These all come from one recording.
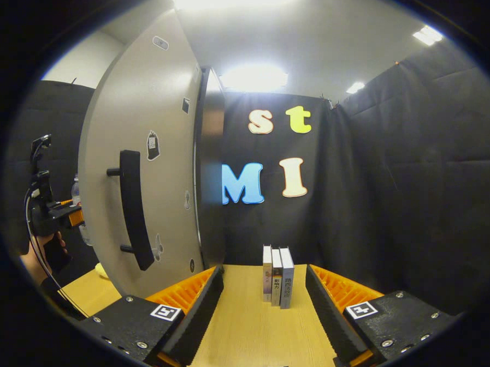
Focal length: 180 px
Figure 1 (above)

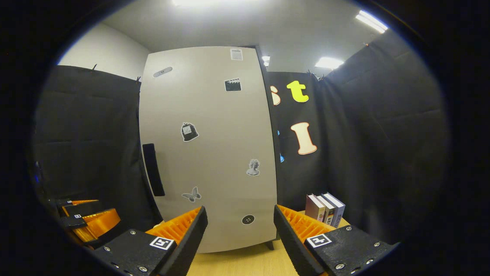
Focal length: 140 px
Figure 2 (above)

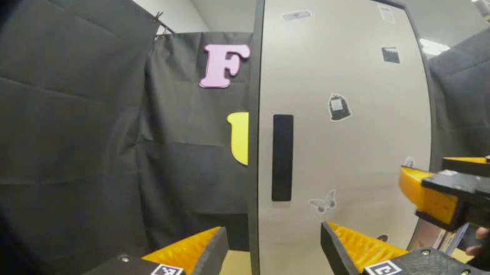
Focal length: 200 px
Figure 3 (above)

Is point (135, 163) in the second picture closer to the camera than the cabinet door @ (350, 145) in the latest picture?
no
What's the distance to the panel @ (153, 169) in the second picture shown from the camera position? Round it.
0.26 m
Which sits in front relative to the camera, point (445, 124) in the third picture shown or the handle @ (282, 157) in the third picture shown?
the handle @ (282, 157) in the third picture shown
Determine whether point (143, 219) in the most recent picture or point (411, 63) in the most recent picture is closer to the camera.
point (411, 63) in the most recent picture
